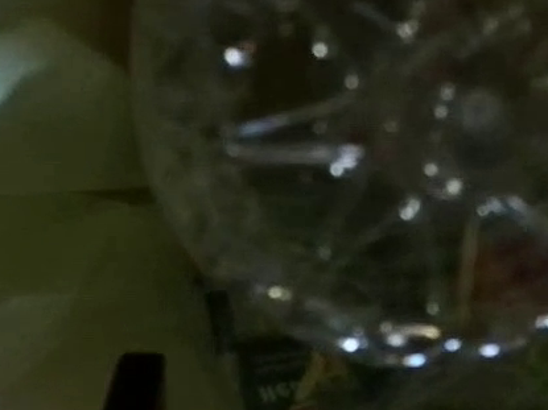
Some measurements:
Q: Which is the more distant of the point at (23, 231) and the point at (476, 206)?
(A) the point at (476, 206)
(B) the point at (23, 231)
A: B
Q: how far between the point at (476, 206) and the point at (366, 42)
(A) 0.021 m
(B) 0.036 m
A: A
Q: Ranking the point at (284, 390) and the point at (230, 32) by distance from the camera, which comes out farther?
(A) the point at (230, 32)
(B) the point at (284, 390)
A: B
